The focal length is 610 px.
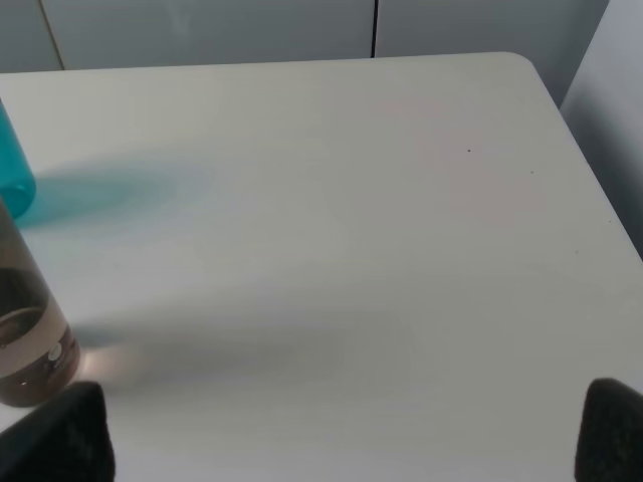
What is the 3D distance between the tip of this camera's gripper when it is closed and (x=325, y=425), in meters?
0.281

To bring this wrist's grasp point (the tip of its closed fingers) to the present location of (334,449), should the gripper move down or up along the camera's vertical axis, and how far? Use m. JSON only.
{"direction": "down", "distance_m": 0.098}

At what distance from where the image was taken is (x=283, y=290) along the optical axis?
1.499 feet

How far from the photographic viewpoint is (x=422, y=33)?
2.480 feet

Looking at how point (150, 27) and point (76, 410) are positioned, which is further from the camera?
point (150, 27)

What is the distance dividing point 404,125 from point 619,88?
0.877 feet

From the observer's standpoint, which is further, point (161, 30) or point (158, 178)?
point (161, 30)

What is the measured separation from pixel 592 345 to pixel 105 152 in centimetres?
43.1

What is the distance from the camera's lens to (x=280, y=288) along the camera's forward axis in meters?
0.457

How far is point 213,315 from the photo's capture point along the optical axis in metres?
0.440

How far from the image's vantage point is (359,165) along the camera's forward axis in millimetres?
553

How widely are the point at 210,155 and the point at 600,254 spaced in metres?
0.340

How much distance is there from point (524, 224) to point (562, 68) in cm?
39.2

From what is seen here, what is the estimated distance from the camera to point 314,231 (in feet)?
1.633

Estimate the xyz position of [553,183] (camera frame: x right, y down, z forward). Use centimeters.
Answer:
(20.2, -5.2, 54.3)

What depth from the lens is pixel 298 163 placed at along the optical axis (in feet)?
1.813

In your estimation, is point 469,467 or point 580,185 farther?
point 580,185

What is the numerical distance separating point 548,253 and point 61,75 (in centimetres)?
49.8

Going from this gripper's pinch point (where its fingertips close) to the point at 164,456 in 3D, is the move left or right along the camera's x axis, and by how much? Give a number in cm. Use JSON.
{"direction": "left", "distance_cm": 9.9}

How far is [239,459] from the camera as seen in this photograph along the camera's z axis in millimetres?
373

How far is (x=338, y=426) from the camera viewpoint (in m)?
0.388

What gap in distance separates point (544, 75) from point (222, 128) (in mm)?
464

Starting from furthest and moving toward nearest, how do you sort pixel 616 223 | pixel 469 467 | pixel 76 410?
pixel 616 223, pixel 469 467, pixel 76 410

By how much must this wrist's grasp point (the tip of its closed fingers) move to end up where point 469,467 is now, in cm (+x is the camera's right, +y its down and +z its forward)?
(8.6, 10.7, 25.4)

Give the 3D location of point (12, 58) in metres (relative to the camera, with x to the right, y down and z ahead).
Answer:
(-0.380, -0.224, 0.756)

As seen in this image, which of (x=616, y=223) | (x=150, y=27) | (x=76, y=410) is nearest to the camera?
(x=76, y=410)

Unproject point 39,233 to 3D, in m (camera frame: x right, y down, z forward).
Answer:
(-0.224, -0.007, 0.487)
